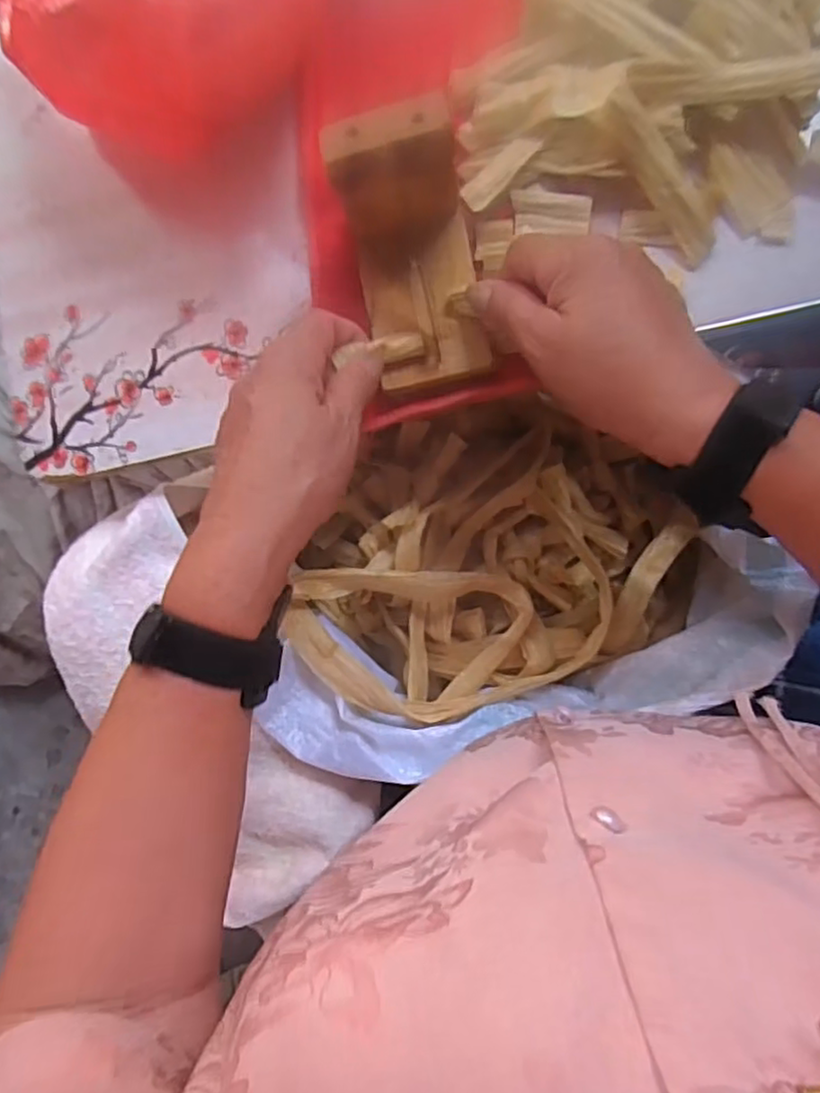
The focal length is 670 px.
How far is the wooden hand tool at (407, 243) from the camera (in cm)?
32.6
